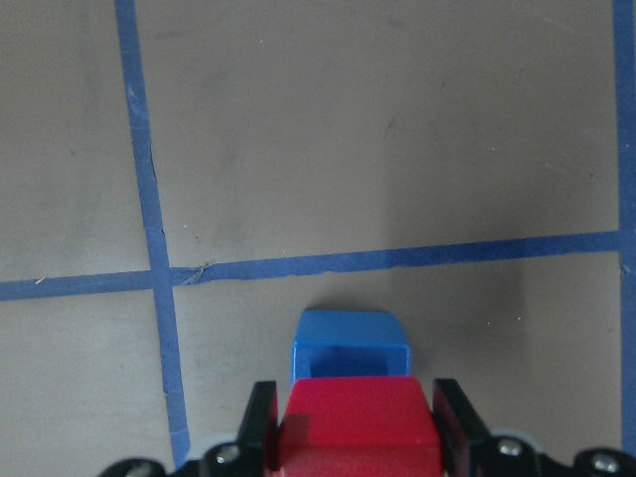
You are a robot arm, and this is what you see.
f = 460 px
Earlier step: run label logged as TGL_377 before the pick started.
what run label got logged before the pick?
TGL_377
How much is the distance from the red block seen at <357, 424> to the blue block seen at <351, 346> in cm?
4.8 cm
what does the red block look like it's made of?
It looks like smooth, shiny plastic.
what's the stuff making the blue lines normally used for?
Masking or marking out areas
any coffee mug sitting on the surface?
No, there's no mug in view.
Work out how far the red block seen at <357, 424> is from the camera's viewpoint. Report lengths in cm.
14.4 cm
